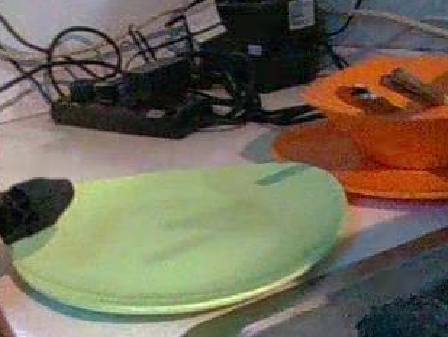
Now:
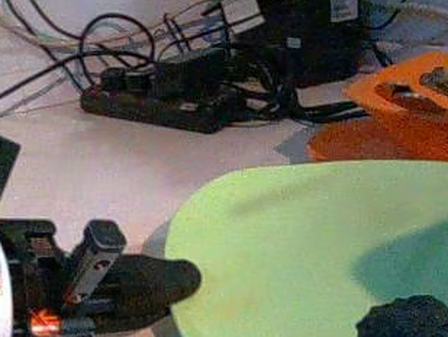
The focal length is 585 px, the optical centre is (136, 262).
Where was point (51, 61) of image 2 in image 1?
[19, 73]
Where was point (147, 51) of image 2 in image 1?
[114, 62]
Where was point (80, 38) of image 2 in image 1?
[48, 51]
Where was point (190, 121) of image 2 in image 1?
[158, 128]
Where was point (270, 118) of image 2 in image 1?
[235, 122]
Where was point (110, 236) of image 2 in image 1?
moved
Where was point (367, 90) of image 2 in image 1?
[326, 93]
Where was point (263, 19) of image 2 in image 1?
[224, 28]
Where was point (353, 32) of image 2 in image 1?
[310, 39]
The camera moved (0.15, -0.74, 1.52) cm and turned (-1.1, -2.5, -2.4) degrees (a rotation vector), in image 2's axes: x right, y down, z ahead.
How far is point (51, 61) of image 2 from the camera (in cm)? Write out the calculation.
Match in image 1: (19, 73)
Lens distortion: small
Without the rotation = (19, 73) rotated by (1.1, 2.5, 2.4) degrees = (53, 58)
Parallax in y = 58 - 61 = -3 px, too small to triangulate
Depth ≈ 79.7 cm
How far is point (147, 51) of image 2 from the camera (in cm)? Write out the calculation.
Match in image 1: (114, 62)
Lens distortion: small
Without the rotation = (114, 62) rotated by (1.1, 2.5, 2.4) degrees = (148, 49)
Parallax in y = 49 - 51 = -2 px, too small to triangulate
Depth ≈ 82.7 cm
